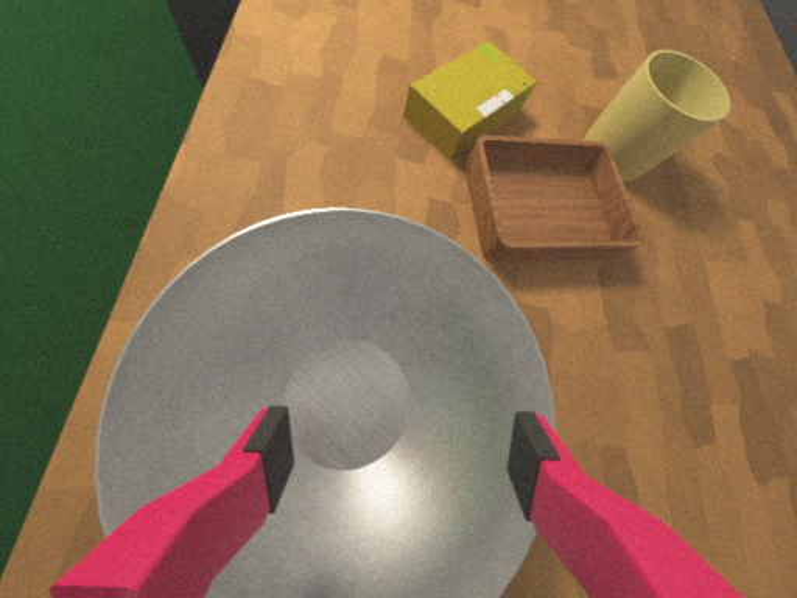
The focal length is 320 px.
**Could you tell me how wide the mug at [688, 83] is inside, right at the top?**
7 cm.

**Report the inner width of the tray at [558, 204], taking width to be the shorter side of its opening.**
9 cm.

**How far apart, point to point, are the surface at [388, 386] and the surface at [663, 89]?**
37 cm.

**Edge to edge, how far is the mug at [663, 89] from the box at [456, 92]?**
7 cm.

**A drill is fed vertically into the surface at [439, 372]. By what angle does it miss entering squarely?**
40 degrees.

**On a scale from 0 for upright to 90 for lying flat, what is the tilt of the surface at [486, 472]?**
38 degrees.

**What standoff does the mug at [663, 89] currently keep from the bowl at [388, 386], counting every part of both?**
22 cm.

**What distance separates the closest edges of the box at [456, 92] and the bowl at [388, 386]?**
13 cm.

